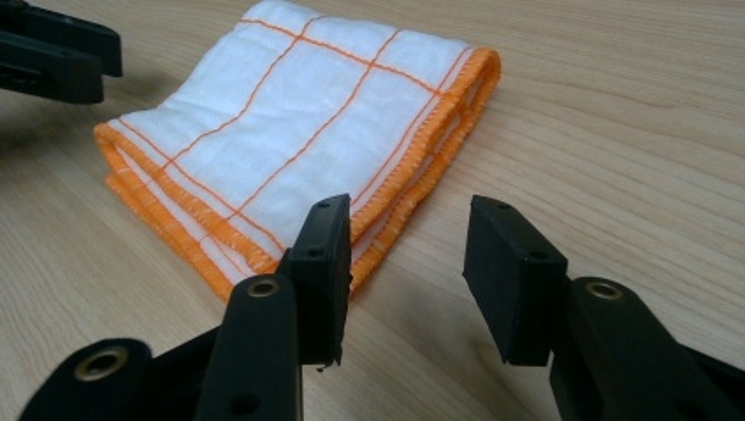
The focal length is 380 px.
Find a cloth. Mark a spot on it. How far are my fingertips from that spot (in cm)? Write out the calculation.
Where the fingertips would meet: pixel (402, 232), depth ≈ 11.2 cm
Cloth: pixel (324, 107), depth ≈ 16.2 cm
Forward = object depth - fingertip depth = 16.2 - 11.2 = 5.0 cm
Right of the fingertips ≈ -2.9 cm
Down from the fingertips ≈ -5.0 cm
Distance = √(forward² + right² + down²) = √(5.0² + (-2.9)² + (-5.0)²) = 7.6 cm
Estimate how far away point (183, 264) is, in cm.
15.9
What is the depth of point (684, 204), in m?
0.133
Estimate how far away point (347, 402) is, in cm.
11.8
